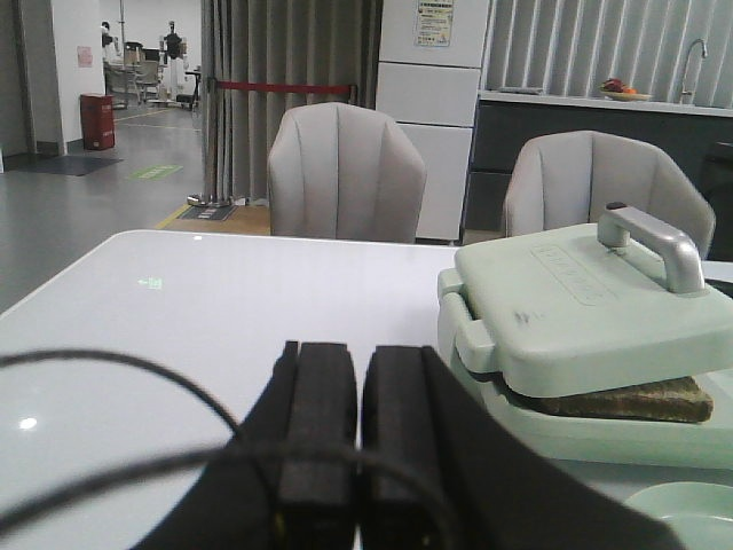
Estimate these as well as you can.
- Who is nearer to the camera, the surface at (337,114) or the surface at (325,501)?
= surface at (325,501)
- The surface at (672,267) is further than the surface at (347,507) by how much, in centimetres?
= 33.3
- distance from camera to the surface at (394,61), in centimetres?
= 313.1
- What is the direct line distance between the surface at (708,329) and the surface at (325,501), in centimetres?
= 36.7
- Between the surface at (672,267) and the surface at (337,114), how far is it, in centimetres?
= 145.8
